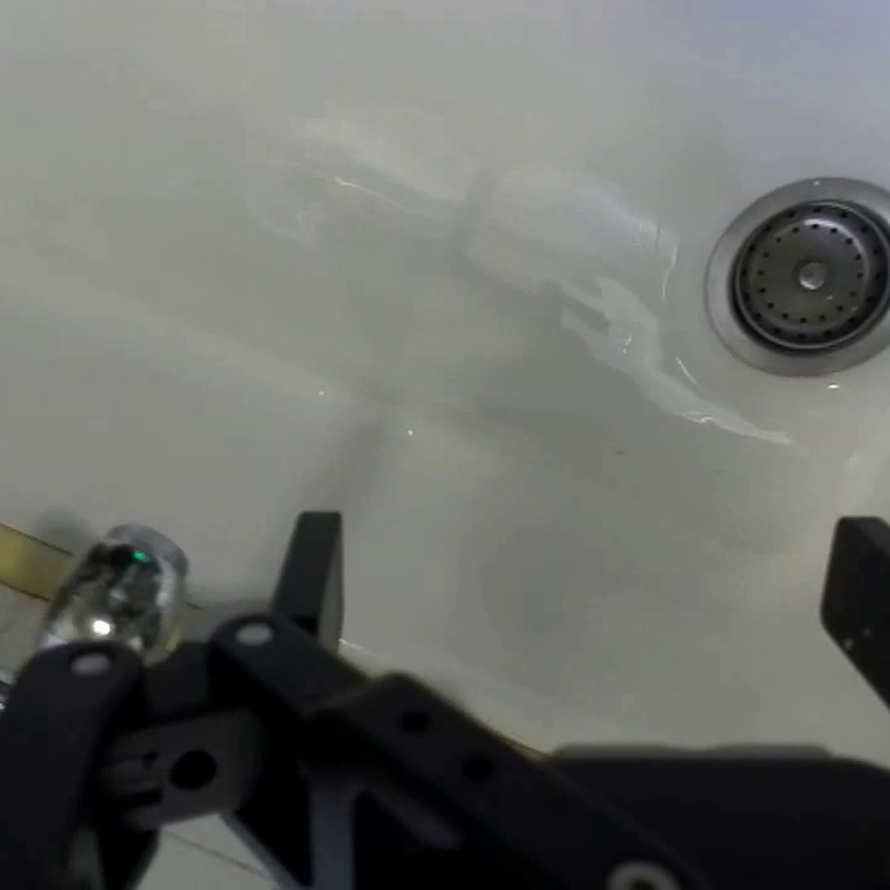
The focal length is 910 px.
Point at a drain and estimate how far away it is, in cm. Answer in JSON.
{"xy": [818, 257], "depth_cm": 49.7}
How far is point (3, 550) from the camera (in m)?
0.497
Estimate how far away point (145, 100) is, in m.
0.532
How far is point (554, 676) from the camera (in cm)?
49.6
